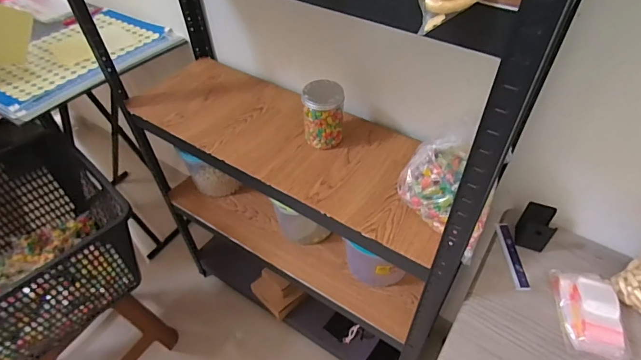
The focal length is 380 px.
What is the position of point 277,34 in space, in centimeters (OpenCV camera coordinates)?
(-10.7, -36.1, 95.9)

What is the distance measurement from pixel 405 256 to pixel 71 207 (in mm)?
1066

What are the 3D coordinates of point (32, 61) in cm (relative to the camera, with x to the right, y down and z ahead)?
(-80.3, -33.3, 110.9)

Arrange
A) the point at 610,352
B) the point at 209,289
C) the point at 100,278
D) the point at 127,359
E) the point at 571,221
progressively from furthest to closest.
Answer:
the point at 209,289 > the point at 127,359 > the point at 100,278 > the point at 571,221 > the point at 610,352

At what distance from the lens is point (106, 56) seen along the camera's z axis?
3.072 ft

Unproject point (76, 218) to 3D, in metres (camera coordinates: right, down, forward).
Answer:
(-0.734, 0.116, 1.197)

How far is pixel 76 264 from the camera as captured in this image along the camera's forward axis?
34.25 inches

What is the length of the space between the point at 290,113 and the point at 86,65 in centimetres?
60.0

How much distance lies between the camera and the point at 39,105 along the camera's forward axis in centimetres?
97.1

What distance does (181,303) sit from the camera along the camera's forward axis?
1.610m

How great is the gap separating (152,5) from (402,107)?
0.807m

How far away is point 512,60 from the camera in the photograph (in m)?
0.369

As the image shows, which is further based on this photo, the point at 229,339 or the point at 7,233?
the point at 229,339

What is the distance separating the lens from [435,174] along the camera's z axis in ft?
2.242

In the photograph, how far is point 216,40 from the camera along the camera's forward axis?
1.126 m

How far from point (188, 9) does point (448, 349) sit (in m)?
1.036

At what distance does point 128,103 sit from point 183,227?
60.0cm

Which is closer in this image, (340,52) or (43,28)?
(340,52)

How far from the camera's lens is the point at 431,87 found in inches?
33.85

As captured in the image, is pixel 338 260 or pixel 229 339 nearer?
pixel 338 260

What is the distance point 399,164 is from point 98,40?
0.737 meters

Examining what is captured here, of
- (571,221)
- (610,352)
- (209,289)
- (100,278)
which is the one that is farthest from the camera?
(209,289)

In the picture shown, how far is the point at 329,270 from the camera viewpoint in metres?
1.083
